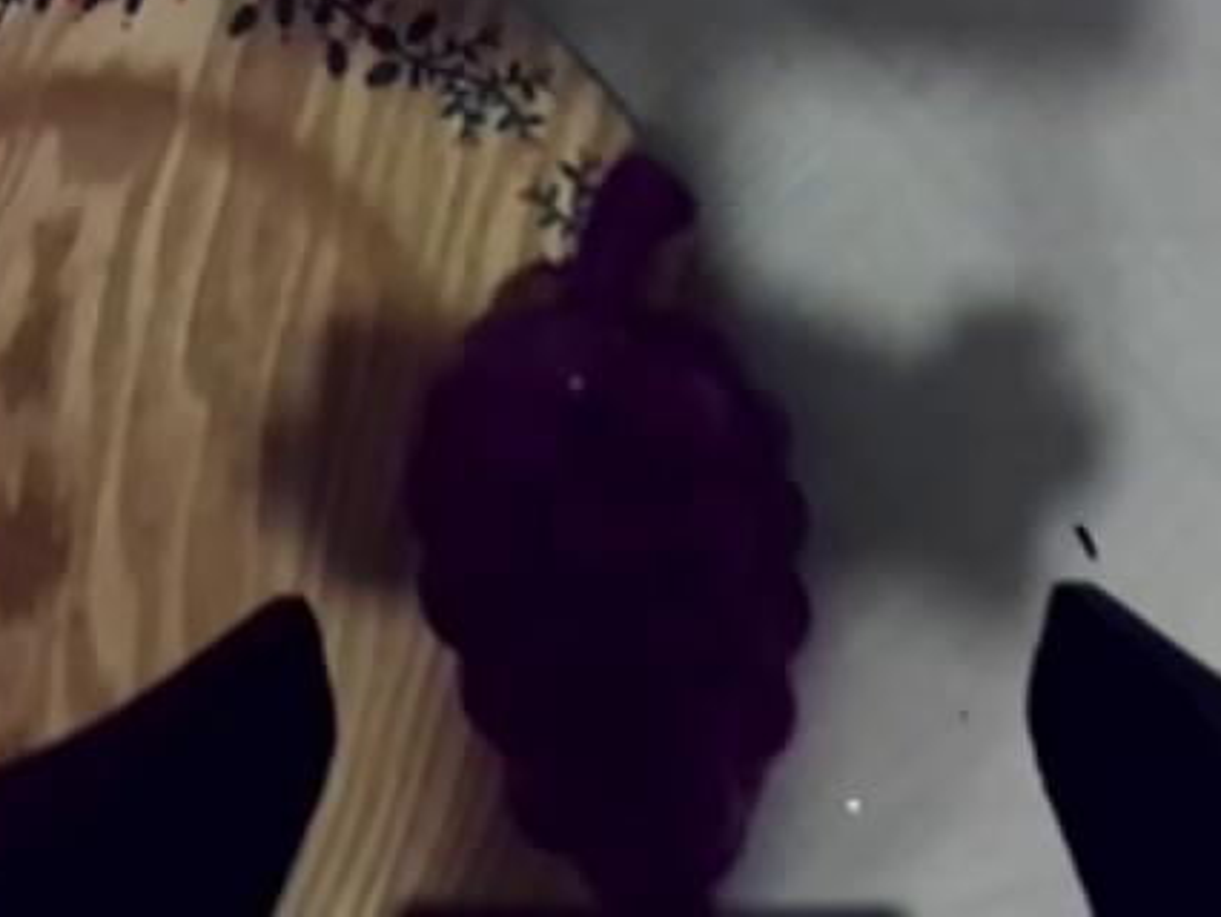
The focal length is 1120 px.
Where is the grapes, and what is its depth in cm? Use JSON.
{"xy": [617, 557], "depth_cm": 15.1}
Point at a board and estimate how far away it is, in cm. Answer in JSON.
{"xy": [47, 296], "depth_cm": 20.2}
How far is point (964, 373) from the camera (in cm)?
21.0
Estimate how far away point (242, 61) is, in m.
0.195
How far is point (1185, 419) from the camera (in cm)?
21.2
